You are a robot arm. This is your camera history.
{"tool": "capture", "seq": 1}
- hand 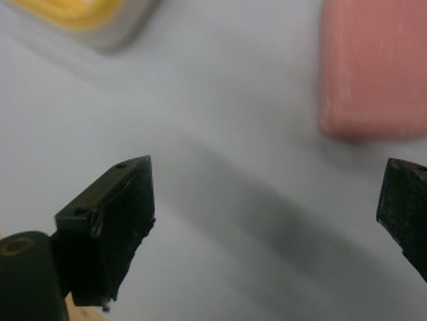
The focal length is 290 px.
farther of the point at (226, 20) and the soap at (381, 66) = point at (226, 20)
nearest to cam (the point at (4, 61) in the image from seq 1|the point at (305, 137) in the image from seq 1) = point at (305, 137) in the image from seq 1
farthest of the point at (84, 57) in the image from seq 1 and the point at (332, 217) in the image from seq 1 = point at (84, 57) in the image from seq 1
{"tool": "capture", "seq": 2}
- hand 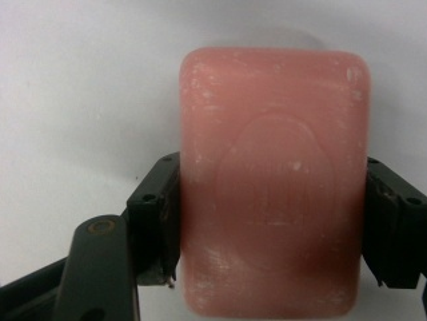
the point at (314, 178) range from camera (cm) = 6.6
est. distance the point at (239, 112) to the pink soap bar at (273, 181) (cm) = 1.8
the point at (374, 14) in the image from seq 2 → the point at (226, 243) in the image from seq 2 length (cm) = 9.4
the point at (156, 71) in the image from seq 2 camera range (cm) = 10.4
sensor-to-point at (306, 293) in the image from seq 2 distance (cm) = 7.0
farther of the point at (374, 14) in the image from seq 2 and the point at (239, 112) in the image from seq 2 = point at (374, 14) in the image from seq 2
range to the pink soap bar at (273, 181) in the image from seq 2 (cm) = 6.6
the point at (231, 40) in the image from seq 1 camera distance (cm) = 16.9
